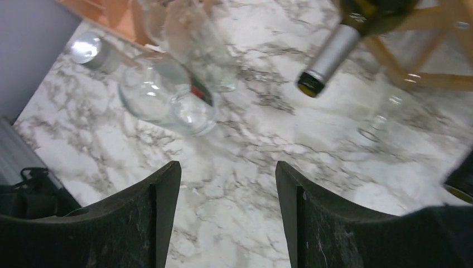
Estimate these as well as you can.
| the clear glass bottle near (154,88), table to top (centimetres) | 23.4 |
